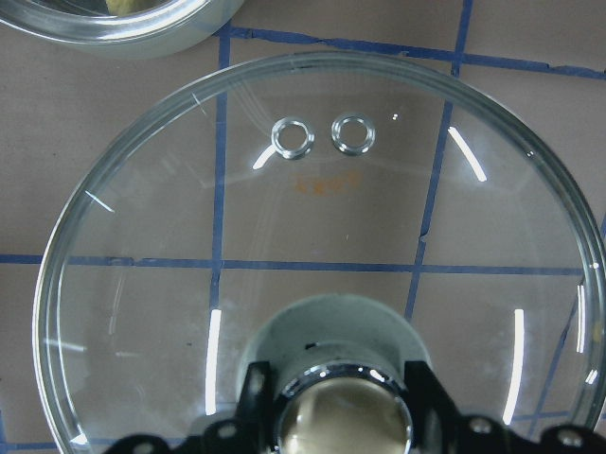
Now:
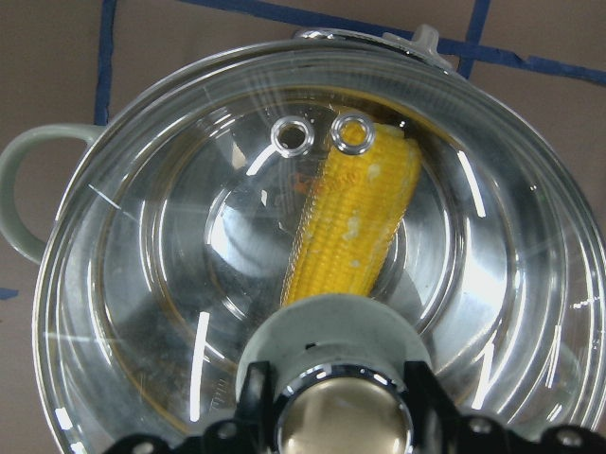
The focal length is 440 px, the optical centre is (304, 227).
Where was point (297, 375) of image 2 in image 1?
moved
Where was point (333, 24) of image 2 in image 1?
out of view
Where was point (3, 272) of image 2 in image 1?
out of view
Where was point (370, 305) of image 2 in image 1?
moved
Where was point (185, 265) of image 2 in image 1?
out of view
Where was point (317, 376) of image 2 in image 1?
moved
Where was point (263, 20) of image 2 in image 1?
out of view
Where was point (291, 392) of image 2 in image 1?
moved
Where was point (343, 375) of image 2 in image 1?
moved
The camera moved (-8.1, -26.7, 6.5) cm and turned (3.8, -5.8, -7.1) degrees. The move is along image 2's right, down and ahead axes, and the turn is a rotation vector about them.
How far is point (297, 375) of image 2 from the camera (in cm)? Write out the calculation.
In image 1: it moved, so can't triangulate
Depth by eye: about 13.3 cm
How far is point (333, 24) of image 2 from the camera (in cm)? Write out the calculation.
In image 1: out of view, so can't triangulate
Depth by eye: about 29.4 cm
